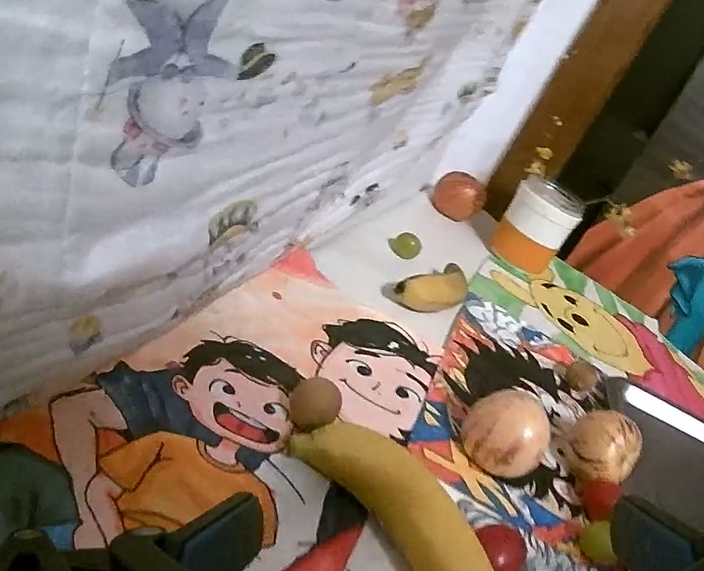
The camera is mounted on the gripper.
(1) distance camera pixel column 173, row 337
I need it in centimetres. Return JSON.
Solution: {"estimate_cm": 28}
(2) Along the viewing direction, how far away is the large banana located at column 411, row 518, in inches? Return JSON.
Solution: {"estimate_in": 8}
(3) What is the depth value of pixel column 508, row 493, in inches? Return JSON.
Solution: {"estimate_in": 12}
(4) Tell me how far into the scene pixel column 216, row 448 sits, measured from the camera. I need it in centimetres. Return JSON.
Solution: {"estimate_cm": 24}
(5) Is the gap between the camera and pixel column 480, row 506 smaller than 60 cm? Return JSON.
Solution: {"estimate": true}
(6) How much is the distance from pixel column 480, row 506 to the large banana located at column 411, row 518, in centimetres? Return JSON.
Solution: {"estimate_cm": 8}
